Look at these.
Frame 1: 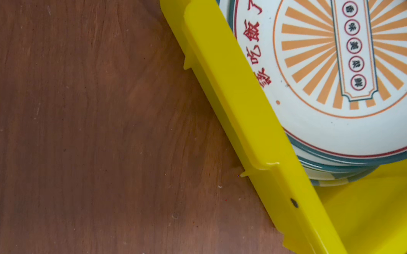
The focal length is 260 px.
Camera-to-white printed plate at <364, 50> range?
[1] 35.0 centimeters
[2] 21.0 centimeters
2
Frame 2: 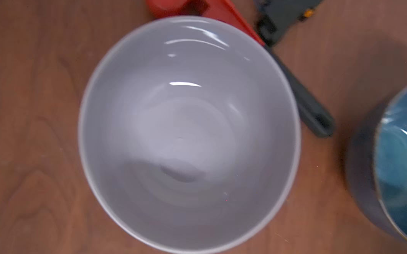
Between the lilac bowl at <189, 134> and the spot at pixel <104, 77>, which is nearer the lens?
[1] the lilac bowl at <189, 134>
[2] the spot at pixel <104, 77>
2
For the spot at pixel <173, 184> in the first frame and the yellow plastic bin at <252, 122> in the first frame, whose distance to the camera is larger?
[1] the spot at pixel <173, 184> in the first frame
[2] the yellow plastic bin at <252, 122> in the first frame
1
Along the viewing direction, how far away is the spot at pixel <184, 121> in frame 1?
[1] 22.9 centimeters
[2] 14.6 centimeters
1
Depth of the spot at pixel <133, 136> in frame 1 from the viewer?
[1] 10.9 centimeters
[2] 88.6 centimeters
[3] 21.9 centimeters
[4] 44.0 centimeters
3
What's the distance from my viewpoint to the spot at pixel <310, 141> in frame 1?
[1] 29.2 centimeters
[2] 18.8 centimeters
2
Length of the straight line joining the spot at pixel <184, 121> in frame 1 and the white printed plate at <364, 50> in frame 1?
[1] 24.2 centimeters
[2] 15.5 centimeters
2
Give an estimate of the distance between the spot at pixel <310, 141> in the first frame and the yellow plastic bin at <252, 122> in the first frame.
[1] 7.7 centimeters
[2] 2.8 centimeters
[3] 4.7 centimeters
1
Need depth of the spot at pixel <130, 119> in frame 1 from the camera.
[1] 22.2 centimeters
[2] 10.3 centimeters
1
